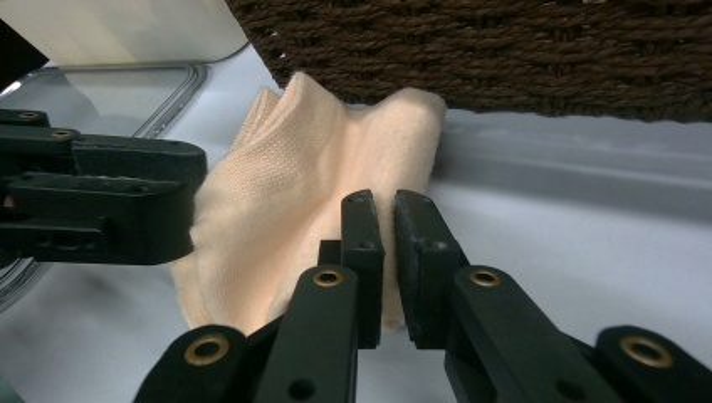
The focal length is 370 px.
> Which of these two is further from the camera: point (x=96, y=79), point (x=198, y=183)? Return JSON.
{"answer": "point (x=96, y=79)"}
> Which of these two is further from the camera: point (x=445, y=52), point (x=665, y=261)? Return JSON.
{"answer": "point (x=445, y=52)"}
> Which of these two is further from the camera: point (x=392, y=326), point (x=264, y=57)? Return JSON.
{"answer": "point (x=264, y=57)"}
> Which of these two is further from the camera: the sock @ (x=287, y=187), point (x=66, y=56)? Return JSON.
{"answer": "point (x=66, y=56)"}
